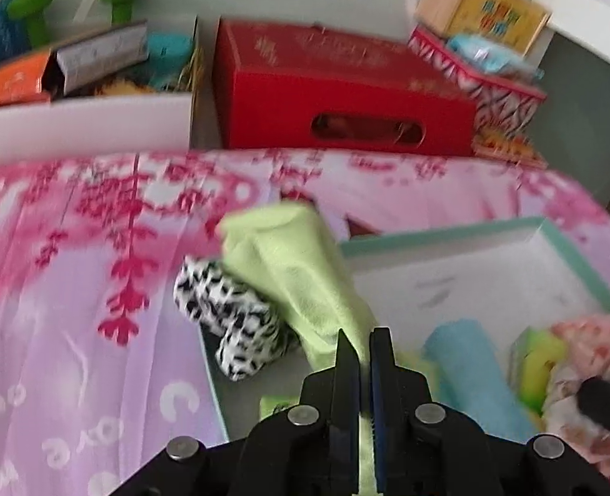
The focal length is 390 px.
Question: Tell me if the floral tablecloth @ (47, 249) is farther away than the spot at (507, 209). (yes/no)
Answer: No.

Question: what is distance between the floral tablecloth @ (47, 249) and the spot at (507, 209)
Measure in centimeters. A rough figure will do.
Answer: Around 39 cm.

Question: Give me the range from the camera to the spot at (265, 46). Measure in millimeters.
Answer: I'd estimate 423 mm.

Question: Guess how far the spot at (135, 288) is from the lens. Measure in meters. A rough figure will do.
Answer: About 0.21 m from the camera.

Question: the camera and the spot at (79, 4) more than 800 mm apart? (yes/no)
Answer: No.

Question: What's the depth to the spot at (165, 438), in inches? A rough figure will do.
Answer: I'd say 6 in.

